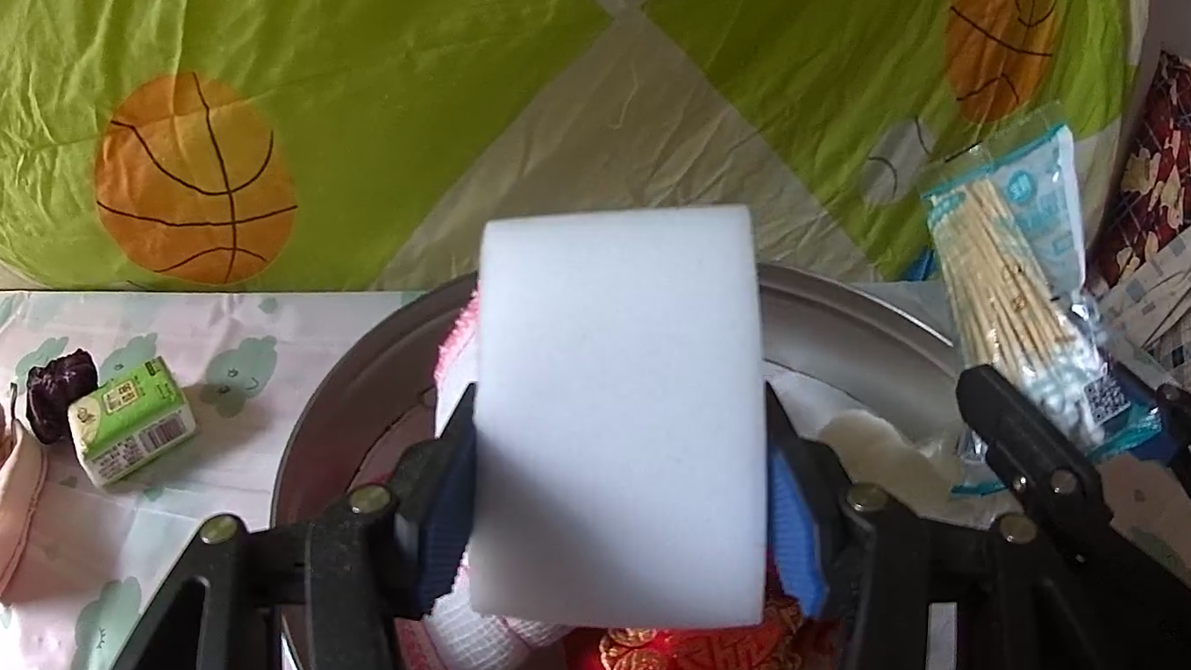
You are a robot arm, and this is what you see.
- How far should the jaws open to grab the white sponge block?
- Around 5.6 cm.
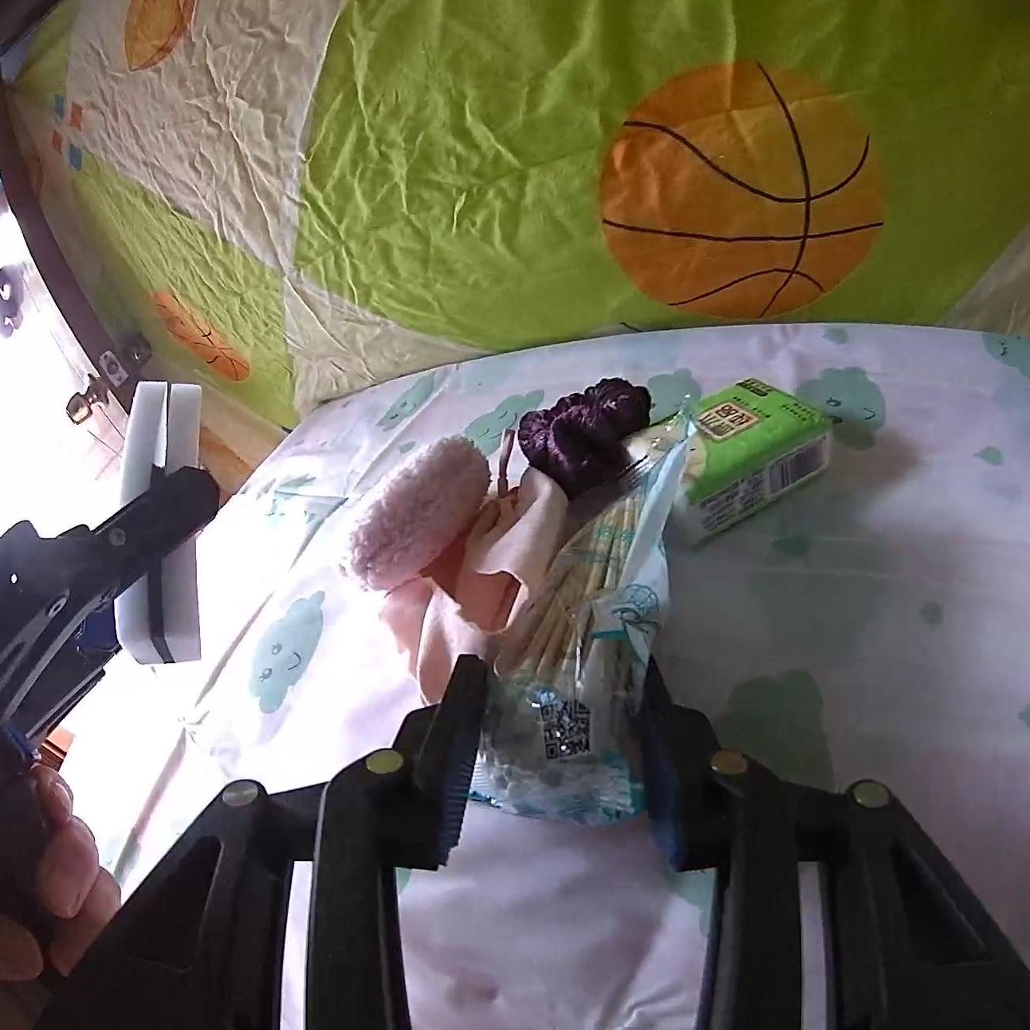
- How far should the jaws open to grab the fluffy pink puff?
- Around 3.6 cm.
